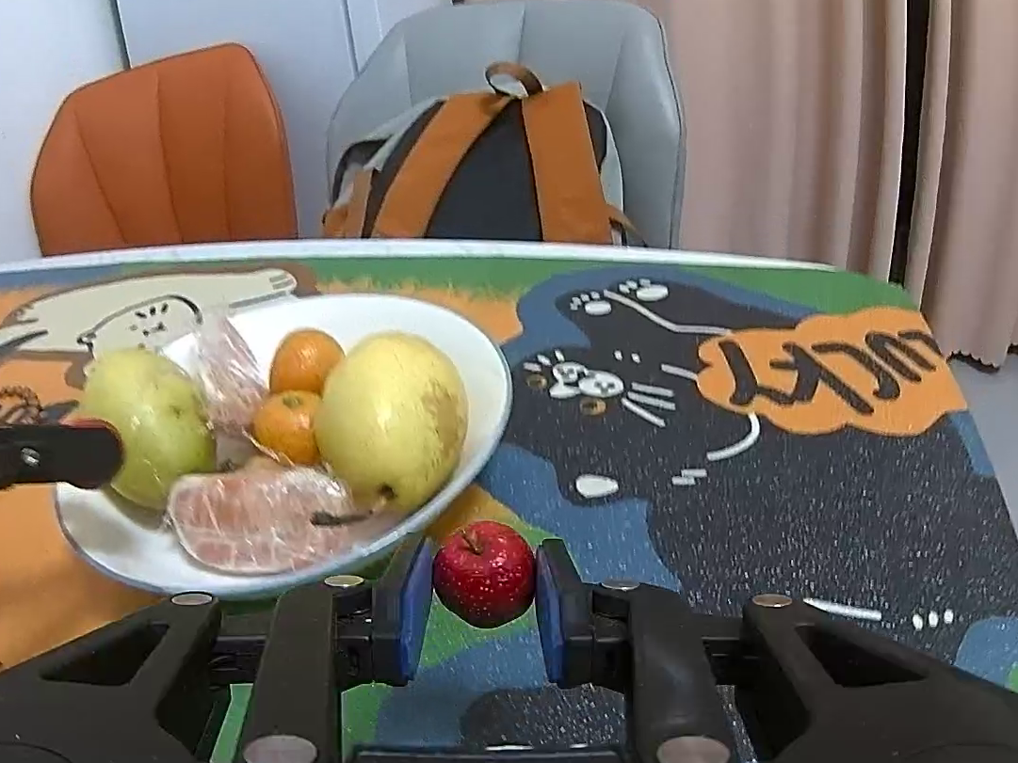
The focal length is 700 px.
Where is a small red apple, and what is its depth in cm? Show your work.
Pixel: (486, 566)
Endpoints: (484, 521), (484, 627)
Size in pixels = 627 - 521 = 106 px
Physical size ~ 2.0 cm
Depth = focal length * physical size / size in pixels = 700 * 2.0 / 106 = 13.2 cm
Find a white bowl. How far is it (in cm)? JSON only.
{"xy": [120, 541], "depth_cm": 25.3}
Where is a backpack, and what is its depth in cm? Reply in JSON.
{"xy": [502, 167], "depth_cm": 74.2}
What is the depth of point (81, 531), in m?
0.243
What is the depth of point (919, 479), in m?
0.266
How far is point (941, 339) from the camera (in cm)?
145.8
